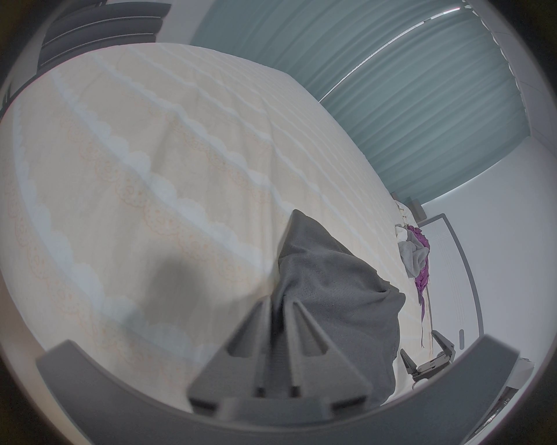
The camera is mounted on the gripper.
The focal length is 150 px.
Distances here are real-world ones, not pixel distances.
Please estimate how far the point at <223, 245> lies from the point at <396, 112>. Approximately 1740 mm.
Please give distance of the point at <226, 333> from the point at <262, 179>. Approximately 140 mm.
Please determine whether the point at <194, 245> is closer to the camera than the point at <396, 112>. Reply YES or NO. YES.
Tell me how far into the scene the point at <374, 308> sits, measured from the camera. Approximately 168 mm.
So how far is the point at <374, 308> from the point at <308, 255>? Approximately 142 mm.
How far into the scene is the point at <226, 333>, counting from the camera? Approximately 76 mm.
